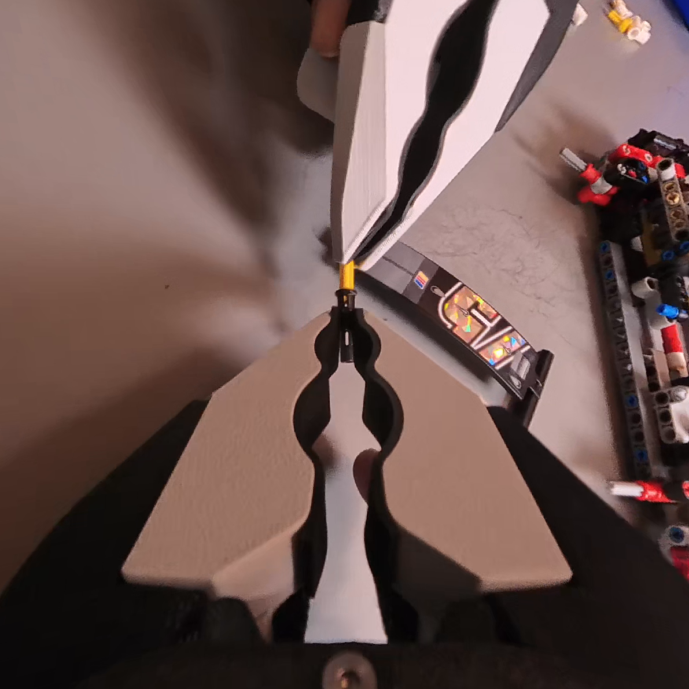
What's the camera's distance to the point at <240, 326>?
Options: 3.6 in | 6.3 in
6.3 in
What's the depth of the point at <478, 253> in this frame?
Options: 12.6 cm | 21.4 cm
21.4 cm
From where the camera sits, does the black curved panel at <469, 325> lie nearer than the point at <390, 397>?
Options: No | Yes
No
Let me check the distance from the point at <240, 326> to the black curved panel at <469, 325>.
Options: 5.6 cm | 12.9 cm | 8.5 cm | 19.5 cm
8.5 cm
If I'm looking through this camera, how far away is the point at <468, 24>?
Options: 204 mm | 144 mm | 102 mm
144 mm
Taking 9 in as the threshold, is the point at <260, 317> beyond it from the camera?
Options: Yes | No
No
